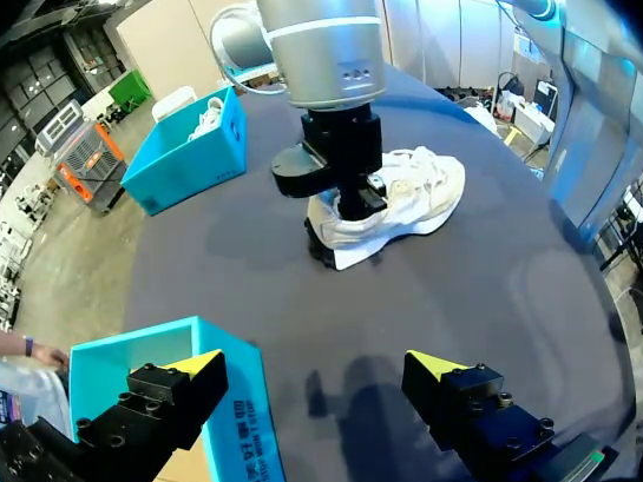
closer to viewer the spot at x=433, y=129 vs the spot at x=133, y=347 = the spot at x=133, y=347
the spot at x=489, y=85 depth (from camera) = 197.6cm
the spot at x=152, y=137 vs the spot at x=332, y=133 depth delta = 41.9cm
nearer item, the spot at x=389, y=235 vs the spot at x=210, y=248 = the spot at x=389, y=235
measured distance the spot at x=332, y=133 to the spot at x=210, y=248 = 34.2cm
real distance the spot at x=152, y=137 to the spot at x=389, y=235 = 78.5cm
